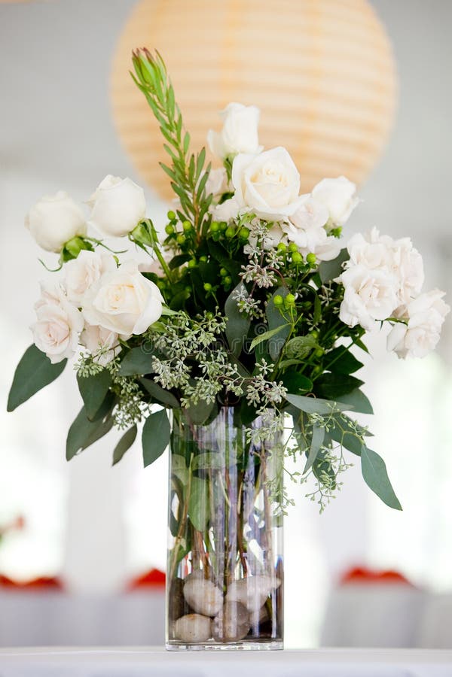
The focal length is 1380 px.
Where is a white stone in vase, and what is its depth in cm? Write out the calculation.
Pixel: (252, 590)
Opposite edges: (226, 598), (280, 583)
Apparent size = sqrt((280 - 226)^2 + (598 - 583)^2) = 56 px
Real size ≈ 4.7 cm
Depth = focal length * real size / apparent size = 1380 * 4.7 / 56 = 115.8 cm
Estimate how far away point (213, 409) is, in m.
1.188
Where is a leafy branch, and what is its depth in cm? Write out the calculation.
Pixel: (175, 140)
Opposite edges: (145, 48), (205, 233)
Apparent size = sqrt((205 - 145)^2 + (233 - 48)^2) = 194 px
Real size ≈ 17.7 cm
Depth = focal length * real size / apparent size = 1380 * 17.7 / 194 = 125.9 cm
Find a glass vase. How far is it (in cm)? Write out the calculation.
Pixel: (225, 535)
Opposite edges: (225, 406), (225, 648)
Apparent size = 648 - 406 = 242 px
Real size ≈ 20.6 cm
Depth = focal length * real size / apparent size = 1380 * 20.6 / 242 = 117.5 cm
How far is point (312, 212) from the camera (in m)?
1.214
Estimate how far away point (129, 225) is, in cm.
119.5
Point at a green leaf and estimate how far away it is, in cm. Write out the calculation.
Pixel: (236, 322)
Opposite edges: (236, 356), (237, 284)
Apparent size = sqrt((237 - 236)^2 + (356 - 284)^2) = 72 px
Real size ≈ 6.2 cm
Depth = focal length * real size / apparent size = 1380 * 6.2 / 72 = 118.8 cm
